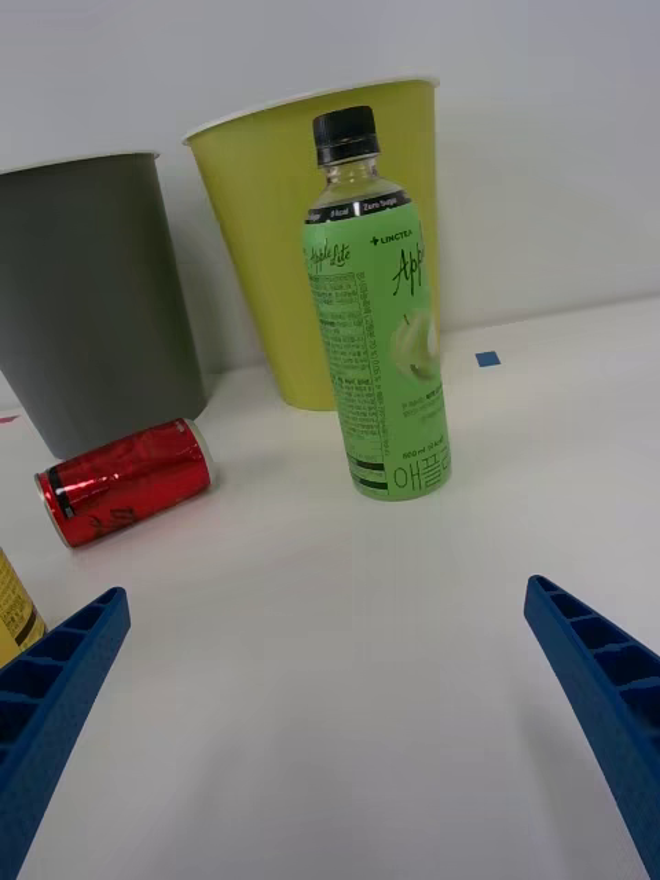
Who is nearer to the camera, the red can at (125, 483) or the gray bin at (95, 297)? It's the red can.
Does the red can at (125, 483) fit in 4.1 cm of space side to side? nope
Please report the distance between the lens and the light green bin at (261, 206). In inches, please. Roughly 15.2 in from the viewpoint.
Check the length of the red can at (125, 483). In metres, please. Best guess, 0.101 m.
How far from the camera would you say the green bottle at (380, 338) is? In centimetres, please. 27.6 cm or so.
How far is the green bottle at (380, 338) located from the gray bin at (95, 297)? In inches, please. Around 10.1 in, point to point.
